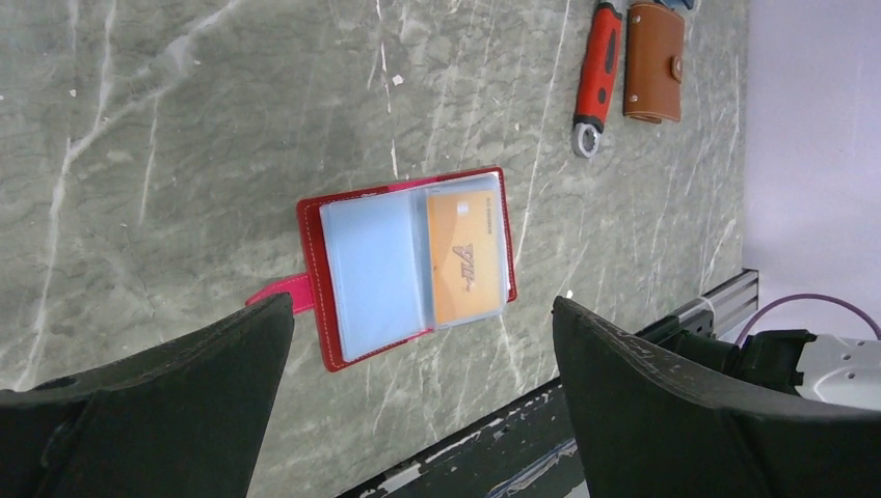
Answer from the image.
**Which answer, right or left, is the true side of the gripper where the brown wallet sits in the camera view?**
right

**Suppose the wrist-camera picture is spun 180 degrees. Of the tan-orange credit card at x=463, y=225 or the brown wallet, which ends up closer to the image's bottom?**
the brown wallet

**Which of the image's two halves, left or right, should you print if you want the brown wallet in the print?**
right

**If an object at the centre and the red card holder at x=306, y=285 were listed from right to left, would the red card holder at x=306, y=285 be listed after or before the centre object?**
after

